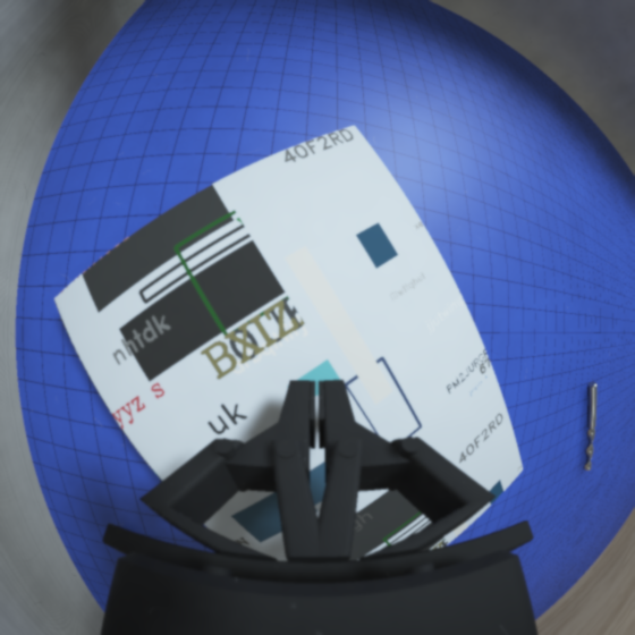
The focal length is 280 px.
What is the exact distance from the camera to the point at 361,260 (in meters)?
0.103

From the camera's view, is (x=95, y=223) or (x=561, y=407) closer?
(x=95, y=223)

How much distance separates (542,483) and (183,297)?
27.5 cm

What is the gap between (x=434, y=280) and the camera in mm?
110

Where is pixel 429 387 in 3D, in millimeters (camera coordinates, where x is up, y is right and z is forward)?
(-29, 46, 108)

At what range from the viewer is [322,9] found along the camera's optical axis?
0.379ft

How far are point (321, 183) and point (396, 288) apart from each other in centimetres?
5.0

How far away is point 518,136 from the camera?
0.148 meters

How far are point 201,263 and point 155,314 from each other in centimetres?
2.4

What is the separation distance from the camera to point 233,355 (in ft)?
0.302

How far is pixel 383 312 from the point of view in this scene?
0.104m

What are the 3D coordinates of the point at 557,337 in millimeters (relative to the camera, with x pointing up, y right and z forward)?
(-14, 169, 147)

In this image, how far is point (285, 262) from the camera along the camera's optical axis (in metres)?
0.096

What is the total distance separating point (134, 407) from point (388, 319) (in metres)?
0.101

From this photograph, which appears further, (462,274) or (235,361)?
(462,274)

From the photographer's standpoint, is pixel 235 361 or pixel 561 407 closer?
pixel 235 361

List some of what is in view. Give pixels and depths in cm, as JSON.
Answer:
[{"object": "book", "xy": [281, 311], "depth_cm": 9.6}]

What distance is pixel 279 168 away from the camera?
97mm
